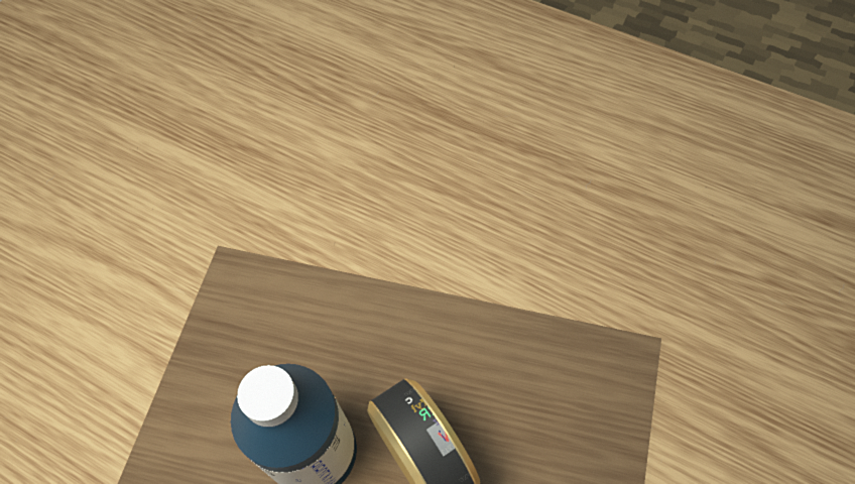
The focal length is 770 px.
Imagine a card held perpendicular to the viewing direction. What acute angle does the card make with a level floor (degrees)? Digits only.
28
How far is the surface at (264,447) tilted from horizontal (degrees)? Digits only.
57
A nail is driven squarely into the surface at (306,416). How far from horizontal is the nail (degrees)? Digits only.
32
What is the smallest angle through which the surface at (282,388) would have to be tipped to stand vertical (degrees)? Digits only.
90
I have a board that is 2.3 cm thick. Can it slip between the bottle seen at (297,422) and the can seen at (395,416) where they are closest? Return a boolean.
false
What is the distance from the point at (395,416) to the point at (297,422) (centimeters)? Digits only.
6.3
